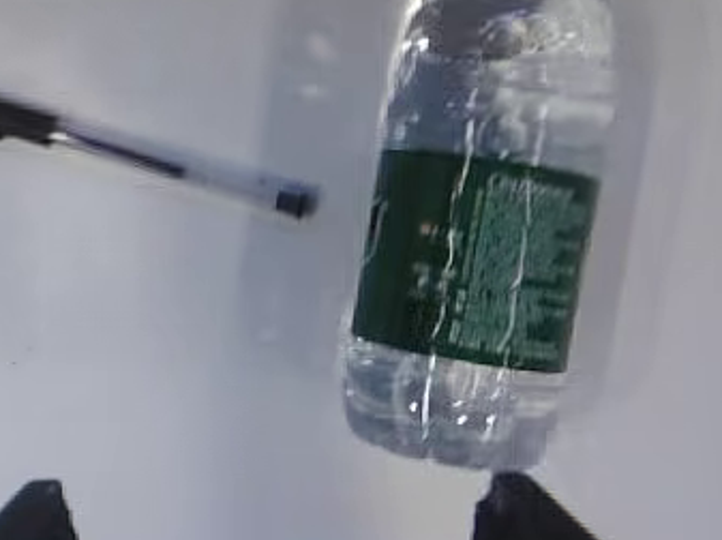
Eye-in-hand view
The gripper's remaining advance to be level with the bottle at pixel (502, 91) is 0.16m.
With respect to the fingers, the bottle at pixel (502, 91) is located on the right.
